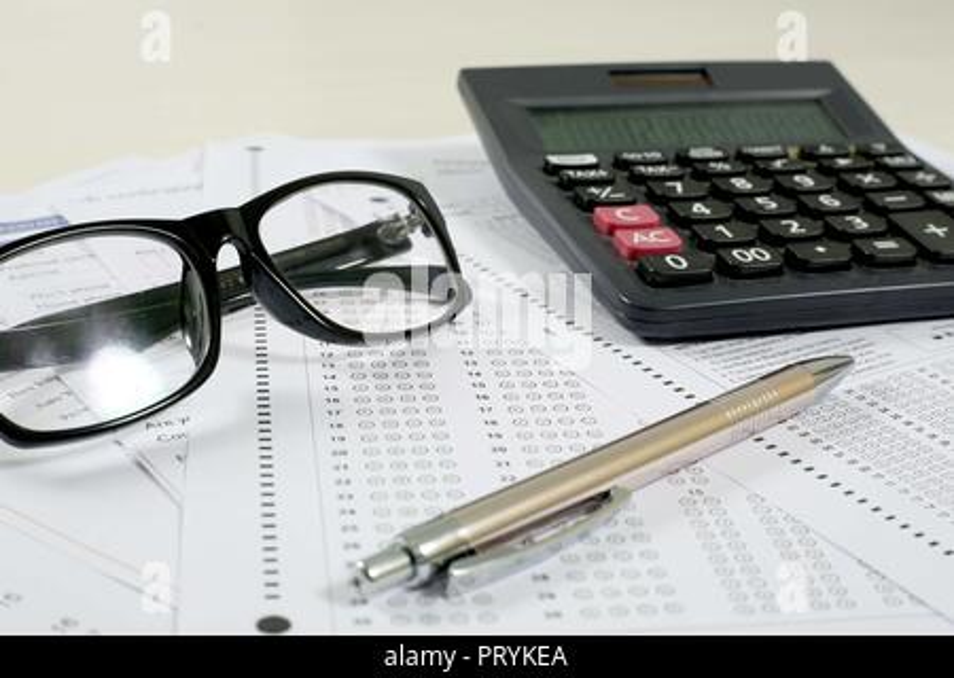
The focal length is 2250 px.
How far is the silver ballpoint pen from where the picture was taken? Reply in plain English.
Estimated at 50.0 centimeters.
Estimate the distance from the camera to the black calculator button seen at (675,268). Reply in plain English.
It's 59.0 centimeters away.
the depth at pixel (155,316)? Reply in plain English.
Close to 58.0 centimeters.
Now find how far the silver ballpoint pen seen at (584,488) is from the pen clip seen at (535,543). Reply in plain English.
Around 1.9 centimeters, point to point.
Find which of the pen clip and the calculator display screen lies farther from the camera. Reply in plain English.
It would be the calculator display screen.
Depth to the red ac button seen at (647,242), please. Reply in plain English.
About 60.2 centimeters.
